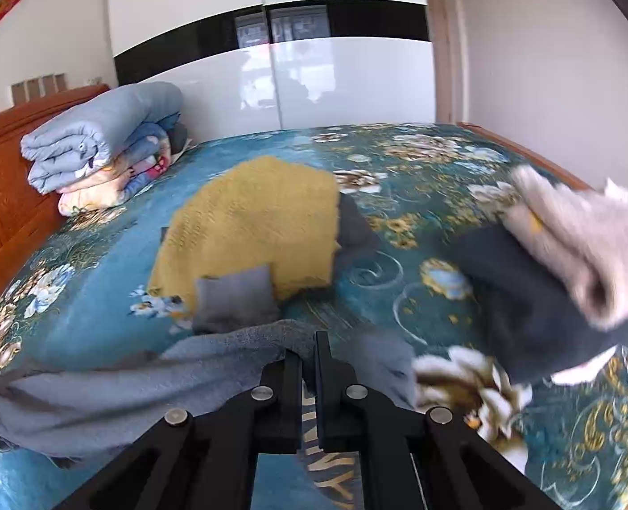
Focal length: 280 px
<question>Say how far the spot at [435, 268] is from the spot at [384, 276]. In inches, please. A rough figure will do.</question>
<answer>3 in</answer>
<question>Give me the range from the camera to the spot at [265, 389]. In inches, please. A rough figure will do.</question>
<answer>3 in</answer>
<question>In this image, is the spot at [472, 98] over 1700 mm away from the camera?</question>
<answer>yes</answer>
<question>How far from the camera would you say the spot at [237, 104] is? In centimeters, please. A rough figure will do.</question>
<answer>145 cm</answer>
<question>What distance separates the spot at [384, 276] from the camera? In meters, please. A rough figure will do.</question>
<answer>0.36 m</answer>
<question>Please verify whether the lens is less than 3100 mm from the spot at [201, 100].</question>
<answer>yes</answer>
